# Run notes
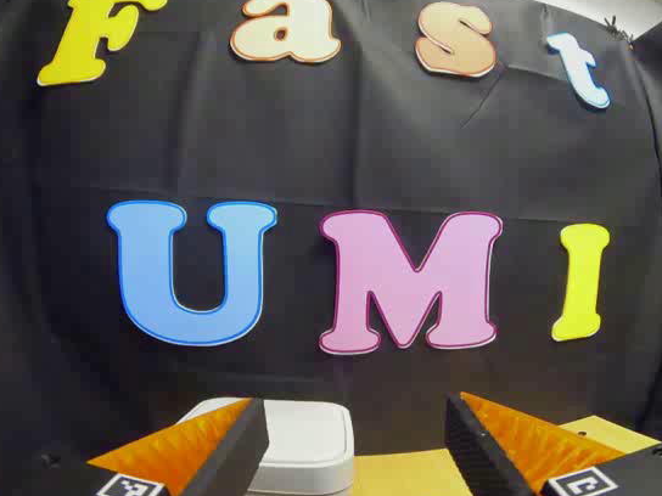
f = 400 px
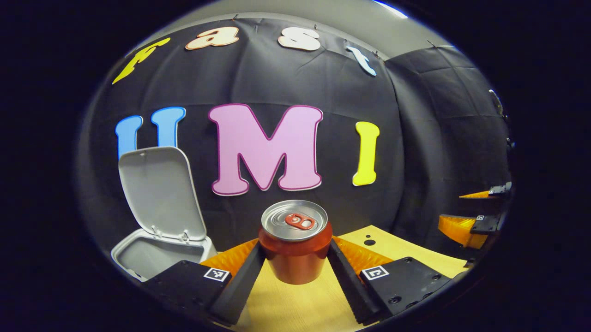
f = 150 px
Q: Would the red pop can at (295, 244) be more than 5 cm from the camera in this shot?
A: Yes.
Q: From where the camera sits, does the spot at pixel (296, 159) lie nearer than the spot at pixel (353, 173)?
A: Yes.
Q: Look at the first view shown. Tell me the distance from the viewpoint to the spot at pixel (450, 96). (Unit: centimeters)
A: 72.6 cm.
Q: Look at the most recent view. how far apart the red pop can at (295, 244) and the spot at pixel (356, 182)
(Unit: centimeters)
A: 51.8 cm.
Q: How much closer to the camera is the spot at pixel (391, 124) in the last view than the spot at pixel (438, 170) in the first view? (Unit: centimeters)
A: 15.8 cm.
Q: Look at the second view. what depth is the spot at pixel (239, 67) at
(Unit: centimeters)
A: 33.8 cm.
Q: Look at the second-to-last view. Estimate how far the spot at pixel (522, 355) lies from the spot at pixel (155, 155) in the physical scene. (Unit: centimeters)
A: 88.3 cm.
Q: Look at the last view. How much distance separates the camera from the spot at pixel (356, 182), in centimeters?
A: 55.0 cm.
